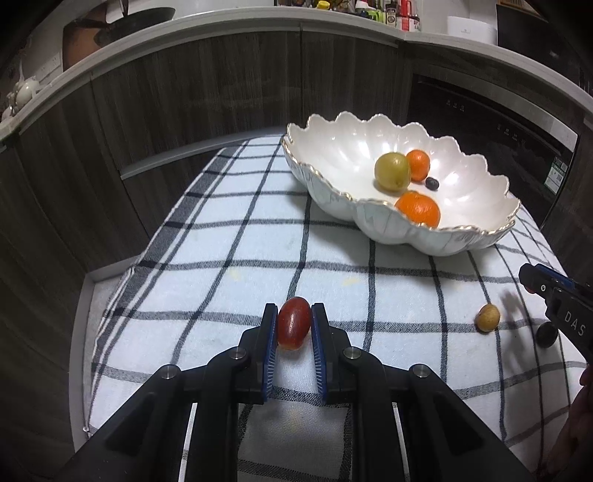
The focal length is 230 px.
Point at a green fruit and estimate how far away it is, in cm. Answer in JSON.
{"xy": [392, 172], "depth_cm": 22.9}
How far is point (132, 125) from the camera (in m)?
0.44
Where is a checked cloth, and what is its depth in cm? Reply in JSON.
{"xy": [229, 260], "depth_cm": 19.1}
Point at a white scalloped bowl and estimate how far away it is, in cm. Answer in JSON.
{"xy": [371, 230], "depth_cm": 16.1}
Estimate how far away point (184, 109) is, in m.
0.48
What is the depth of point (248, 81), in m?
0.48
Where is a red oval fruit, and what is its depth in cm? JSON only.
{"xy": [293, 328], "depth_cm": 10.4}
